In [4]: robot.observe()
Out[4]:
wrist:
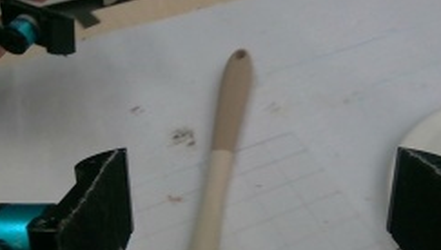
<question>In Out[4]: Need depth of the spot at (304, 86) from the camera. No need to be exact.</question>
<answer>Estimated at 32 centimetres.</answer>
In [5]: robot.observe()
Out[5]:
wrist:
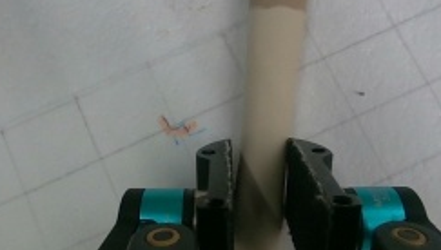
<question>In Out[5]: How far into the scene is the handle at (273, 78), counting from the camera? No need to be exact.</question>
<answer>10 centimetres from the camera.</answer>
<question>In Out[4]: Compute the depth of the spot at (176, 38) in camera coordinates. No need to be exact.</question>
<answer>Maybe 38 centimetres.</answer>
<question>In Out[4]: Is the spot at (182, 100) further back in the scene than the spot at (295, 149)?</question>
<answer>Yes</answer>
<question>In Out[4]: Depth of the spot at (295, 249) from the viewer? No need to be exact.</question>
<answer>Its depth is about 21 centimetres.</answer>
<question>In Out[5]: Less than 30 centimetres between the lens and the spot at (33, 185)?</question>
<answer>Yes</answer>
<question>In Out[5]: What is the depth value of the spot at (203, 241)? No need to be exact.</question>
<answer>That's 7 centimetres.</answer>
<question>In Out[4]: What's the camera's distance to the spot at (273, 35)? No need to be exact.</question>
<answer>Roughly 38 centimetres from the viewpoint.</answer>
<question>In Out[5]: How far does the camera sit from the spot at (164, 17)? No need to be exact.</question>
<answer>Approximately 12 centimetres.</answer>
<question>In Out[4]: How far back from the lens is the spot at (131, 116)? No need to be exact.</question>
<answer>About 31 centimetres.</answer>
